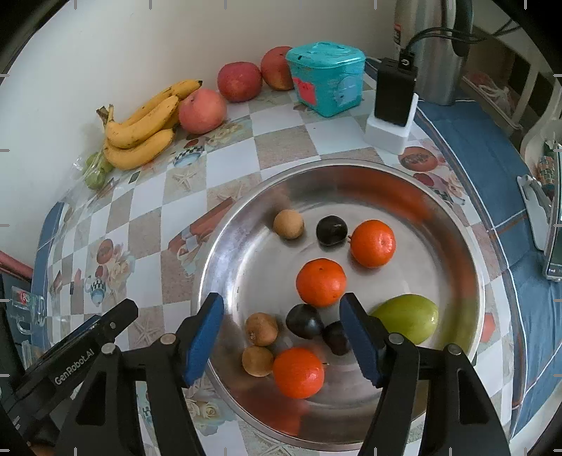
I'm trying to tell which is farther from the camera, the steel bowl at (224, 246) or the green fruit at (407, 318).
The steel bowl sits farther back.
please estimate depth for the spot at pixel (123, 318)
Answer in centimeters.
It's roughly 12.6 cm from the lens.
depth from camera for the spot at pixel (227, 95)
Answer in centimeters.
Roughly 27.5 cm.
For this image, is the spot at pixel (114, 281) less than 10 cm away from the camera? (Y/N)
N
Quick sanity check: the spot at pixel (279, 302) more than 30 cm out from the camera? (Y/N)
N
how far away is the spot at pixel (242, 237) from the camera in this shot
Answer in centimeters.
Approximately 18.4 cm.
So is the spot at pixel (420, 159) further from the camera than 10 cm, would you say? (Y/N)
Y
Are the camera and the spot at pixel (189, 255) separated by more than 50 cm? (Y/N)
N
